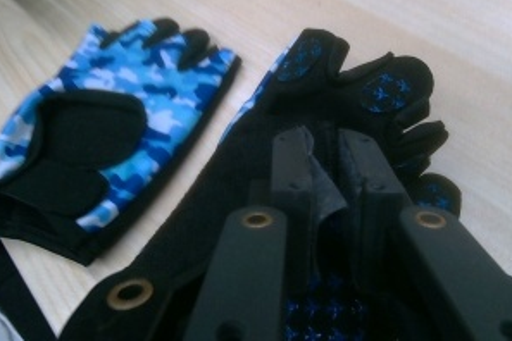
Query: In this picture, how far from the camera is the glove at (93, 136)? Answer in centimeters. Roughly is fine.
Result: 16 centimeters
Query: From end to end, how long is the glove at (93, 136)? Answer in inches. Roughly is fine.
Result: 5 inches
